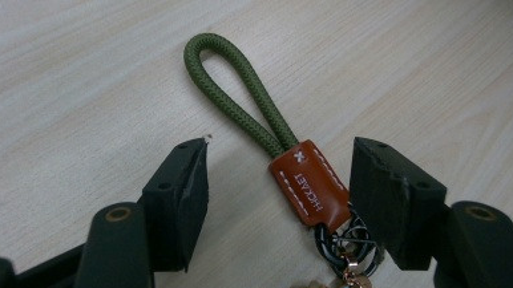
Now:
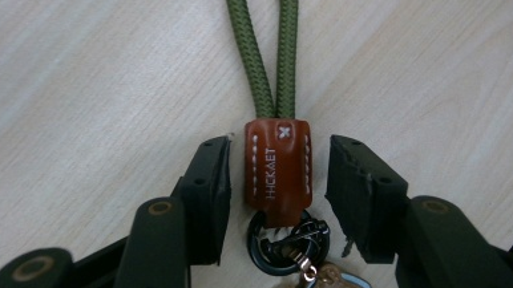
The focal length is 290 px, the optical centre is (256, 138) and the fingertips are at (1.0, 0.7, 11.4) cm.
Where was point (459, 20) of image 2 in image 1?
[442, 103]
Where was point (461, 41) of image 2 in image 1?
[444, 119]
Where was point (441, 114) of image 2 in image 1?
[429, 171]
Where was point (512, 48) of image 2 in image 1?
[482, 131]
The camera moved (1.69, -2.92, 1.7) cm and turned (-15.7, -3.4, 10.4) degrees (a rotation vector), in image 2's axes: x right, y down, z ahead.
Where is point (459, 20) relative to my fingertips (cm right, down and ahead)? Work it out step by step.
Match in image 1: (442, 103)
Lens distortion: small
Corrected for the turn = (442, 103) rotated by (15.7, 3.4, -10.4) degrees = (468, -27)
Parallax in y = -27 - 20 = -47 px
Pixels from centre = -27 - 138 = -165 px
Depth = (focal length × move down - pixels from centre × move ahead) / parallax = (290 × (-2.92) - (-165) × 1.7) / (-47) = (-846.8 - (-280.5)) / (-47) = -566.3 / (-47) = 12.0 cm
Right of the camera = (x - centre x) × depth / focal length = (459 - 256) × 12.0 / 290 = 8.4 cm
Down from the camera = (y - centre y) × depth / focal length = (20 - 138) × 12.0 / 290 = -4.9 cm
Offset = (right, down, depth) - fingertips = (8.4, -4.9, 12.0) - (1.0, 0.7, 11.4) = (7.4, -5.6, 0.6) cm
Between the fingers? no
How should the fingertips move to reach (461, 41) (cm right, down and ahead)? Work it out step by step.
Match in image 1: (444, 119)
Lens distortion: small
Corrected for the turn = (444, 119) rotated by (15.7, 3.4, -10.4) degrees = (470, -8)
Parallax in y = -8 - 41 = -49 px
Pixels from centre = -8 - 138 = -146 px
Depth = (focal length × move down - pixels from centre × move ahead) / parallax = (290 × (-2.92) - (-146) × 1.7) / (-49) = (-846.8 - (-248.2)) / (-49) = -598.6 / (-49) = 12.2 cm
Right of the camera ≈ 8.8 cm
Down from the camera ≈ -4.1 cm
Offset = (right, down, depth) - fingertips = (8.8, -4.1, 12.2) - (1.0, 0.7, 11.4) = (7.8, -4.8, 0.8) cm
Between the fingers? no
